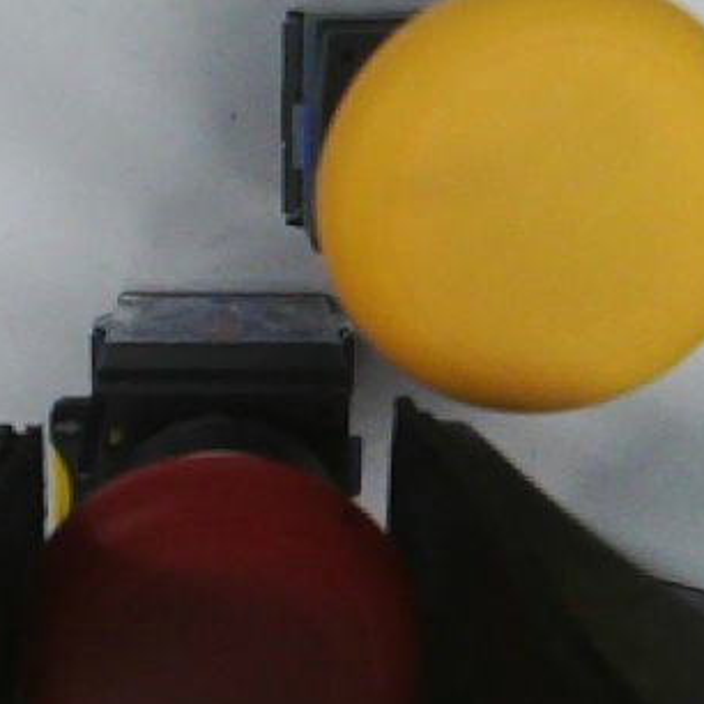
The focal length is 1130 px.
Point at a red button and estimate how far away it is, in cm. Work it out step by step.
Position in the image: (224, 624)
Edges: (28, 645), (415, 645)
Span in pixels = 415 - 28 = 387 px
True span ~ 3.6 cm
Depth = focal length * true span / span in pixels = 1130 * 3.6 / 387 = 10.5 cm
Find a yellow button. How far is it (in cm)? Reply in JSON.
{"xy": [546, 171], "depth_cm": 9.4}
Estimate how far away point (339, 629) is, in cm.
10.4
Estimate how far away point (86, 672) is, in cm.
10.5
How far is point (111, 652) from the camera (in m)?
0.105
